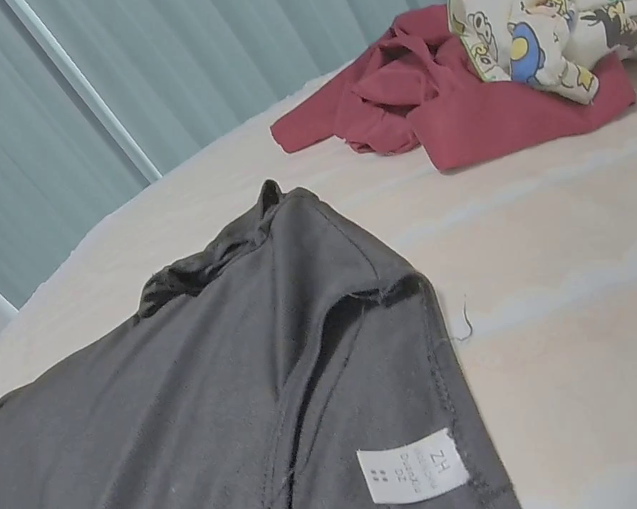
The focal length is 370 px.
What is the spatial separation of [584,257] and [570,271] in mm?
10

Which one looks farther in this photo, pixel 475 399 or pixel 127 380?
pixel 127 380

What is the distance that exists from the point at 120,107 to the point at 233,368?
1.728 meters

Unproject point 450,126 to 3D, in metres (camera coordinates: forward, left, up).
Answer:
(0.230, -0.083, 0.082)

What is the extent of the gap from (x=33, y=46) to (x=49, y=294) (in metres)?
1.312

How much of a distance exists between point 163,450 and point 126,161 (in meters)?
1.782

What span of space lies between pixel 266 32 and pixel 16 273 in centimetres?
206.6

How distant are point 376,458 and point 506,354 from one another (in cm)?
5.9

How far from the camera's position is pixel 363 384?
0.452 feet

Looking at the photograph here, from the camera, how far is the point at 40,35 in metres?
1.301

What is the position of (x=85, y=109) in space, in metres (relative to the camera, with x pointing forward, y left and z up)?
(1.498, 1.031, 0.718)

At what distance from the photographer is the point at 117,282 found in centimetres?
47.6

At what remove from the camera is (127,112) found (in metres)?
1.523

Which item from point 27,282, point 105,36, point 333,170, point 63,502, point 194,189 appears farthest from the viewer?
point 27,282

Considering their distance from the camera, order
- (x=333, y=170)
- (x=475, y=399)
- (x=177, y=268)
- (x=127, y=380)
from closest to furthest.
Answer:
(x=475, y=399), (x=127, y=380), (x=177, y=268), (x=333, y=170)

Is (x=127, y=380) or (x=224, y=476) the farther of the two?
(x=127, y=380)

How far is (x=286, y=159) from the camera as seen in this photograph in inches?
19.19

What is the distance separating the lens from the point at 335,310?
17.1 cm

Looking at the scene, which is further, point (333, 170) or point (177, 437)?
point (333, 170)

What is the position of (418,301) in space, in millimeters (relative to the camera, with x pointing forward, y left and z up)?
(156, -43, -19)

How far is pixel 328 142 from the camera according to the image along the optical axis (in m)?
0.453

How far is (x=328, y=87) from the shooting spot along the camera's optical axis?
1.380 feet

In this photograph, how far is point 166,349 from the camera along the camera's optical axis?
0.742 feet
